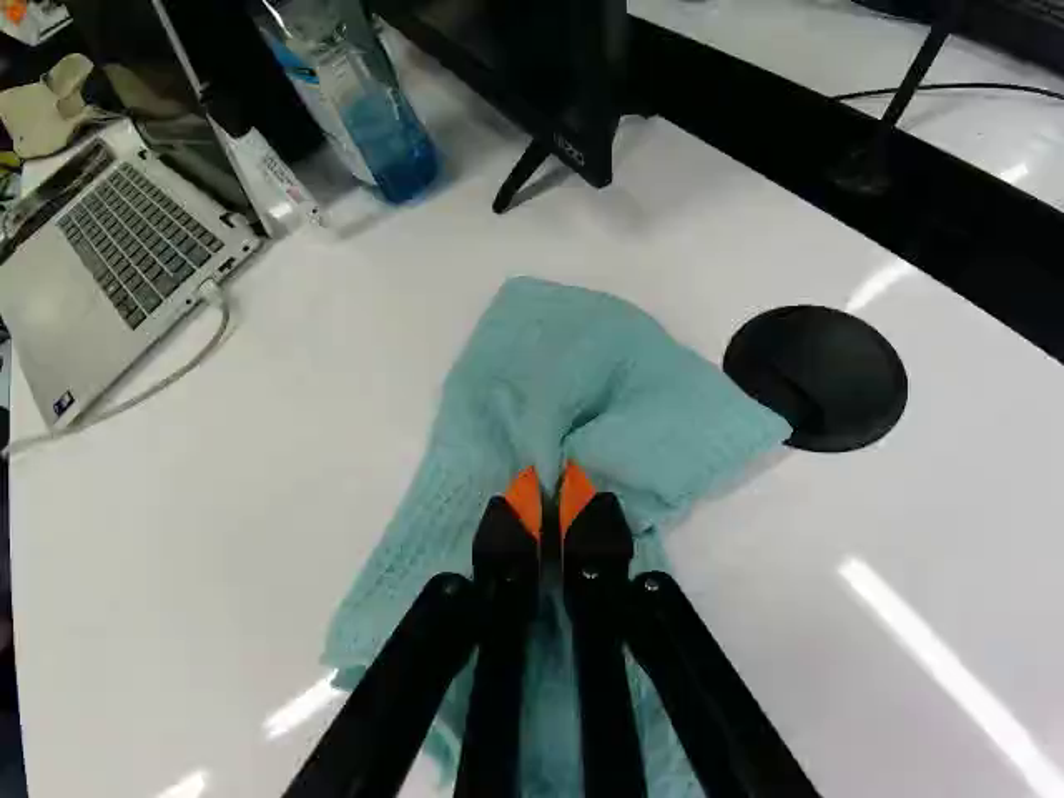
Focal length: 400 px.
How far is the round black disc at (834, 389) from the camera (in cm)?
21.1
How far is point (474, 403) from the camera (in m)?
0.233
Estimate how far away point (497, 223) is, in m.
0.306
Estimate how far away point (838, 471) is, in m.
0.195
